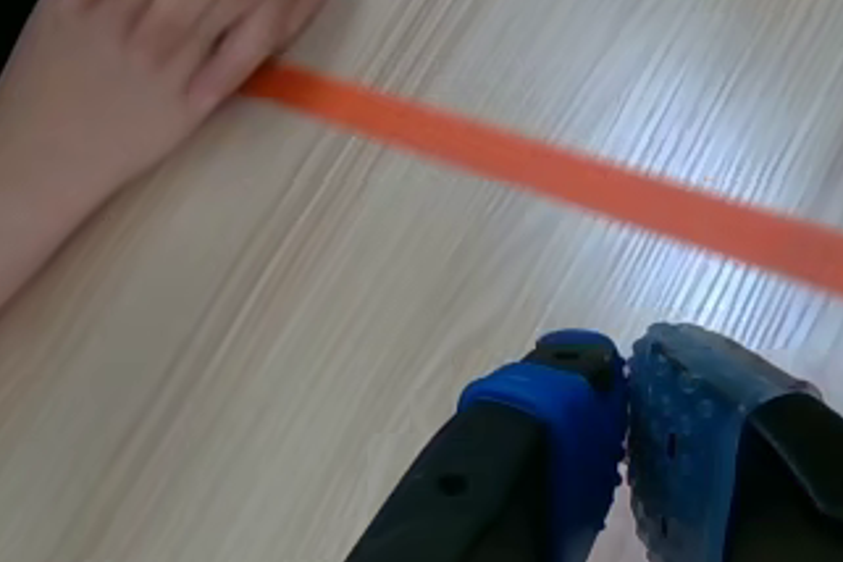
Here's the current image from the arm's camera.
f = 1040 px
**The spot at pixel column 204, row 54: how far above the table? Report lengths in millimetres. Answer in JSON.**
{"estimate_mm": 30}

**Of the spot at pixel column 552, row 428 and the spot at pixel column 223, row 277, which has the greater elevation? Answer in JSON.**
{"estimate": "spot at pixel column 552, row 428"}

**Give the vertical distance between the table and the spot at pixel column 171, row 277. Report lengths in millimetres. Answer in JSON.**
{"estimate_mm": 0}

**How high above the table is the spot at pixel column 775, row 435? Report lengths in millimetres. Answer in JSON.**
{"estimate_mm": 190}

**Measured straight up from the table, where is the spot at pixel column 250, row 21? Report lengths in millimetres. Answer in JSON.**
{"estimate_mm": 27}

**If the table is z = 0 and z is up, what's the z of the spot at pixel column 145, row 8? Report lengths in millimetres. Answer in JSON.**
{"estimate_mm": 55}

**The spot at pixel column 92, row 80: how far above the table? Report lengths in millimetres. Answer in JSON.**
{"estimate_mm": 45}

